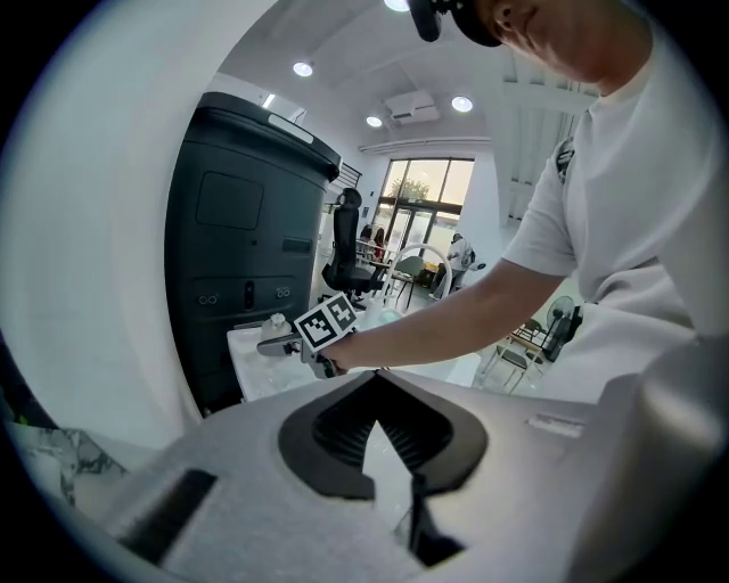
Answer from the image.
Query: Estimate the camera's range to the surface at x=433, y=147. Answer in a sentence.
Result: It's roughly 168.0 inches from the lens.
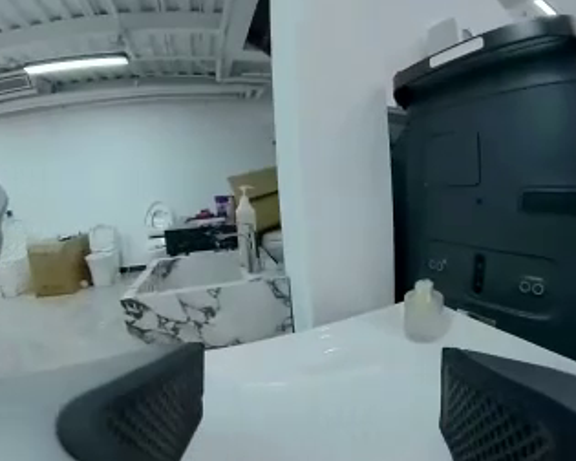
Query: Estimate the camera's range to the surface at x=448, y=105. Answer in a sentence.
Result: It's roughly 21.0 inches from the lens.
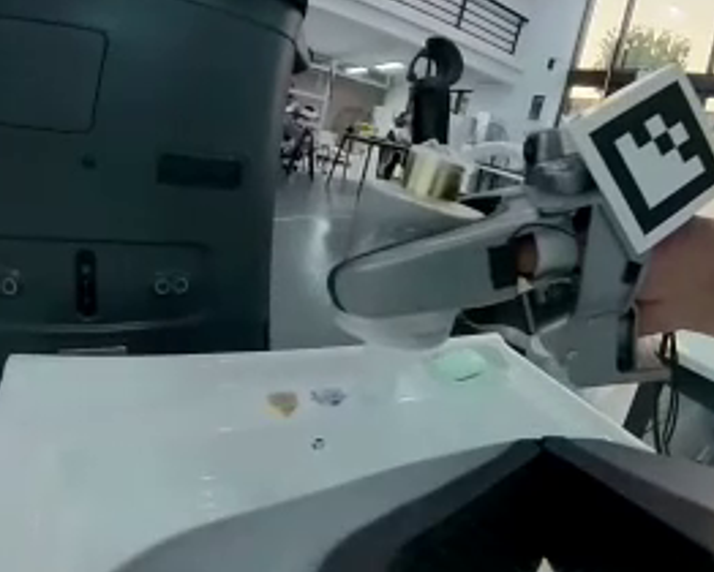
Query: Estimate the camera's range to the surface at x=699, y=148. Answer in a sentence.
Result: It's roughly 5.1 inches from the lens.
